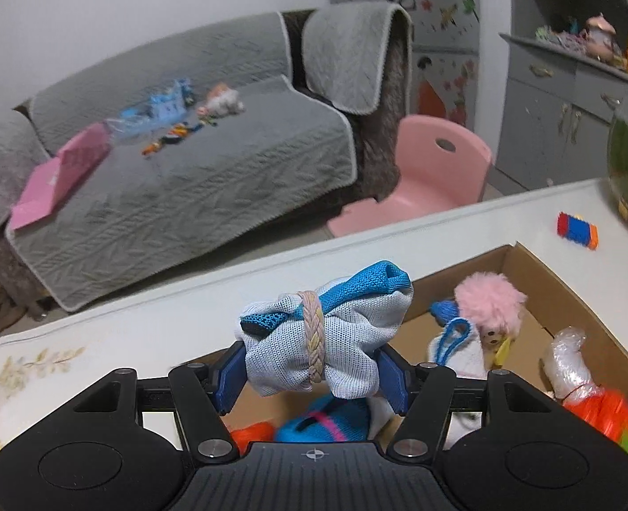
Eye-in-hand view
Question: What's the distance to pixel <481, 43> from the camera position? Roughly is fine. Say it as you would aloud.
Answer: Forty-two inches.

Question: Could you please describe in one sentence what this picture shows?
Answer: A black gripper with blue pads holds a bundled white and blue knitted item over a cardboard box of small items on a white table, with a covered sofa and a small chair in the background.

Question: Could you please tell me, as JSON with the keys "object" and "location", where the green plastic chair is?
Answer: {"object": "The plastic chair is pink, not green", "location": "behind the white table, near the sofa"}

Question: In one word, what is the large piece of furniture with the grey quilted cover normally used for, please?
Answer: Sitting

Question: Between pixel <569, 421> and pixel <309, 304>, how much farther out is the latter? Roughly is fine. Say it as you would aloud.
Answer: Three inches.

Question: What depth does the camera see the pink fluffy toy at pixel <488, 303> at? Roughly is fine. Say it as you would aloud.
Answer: Nine inches.

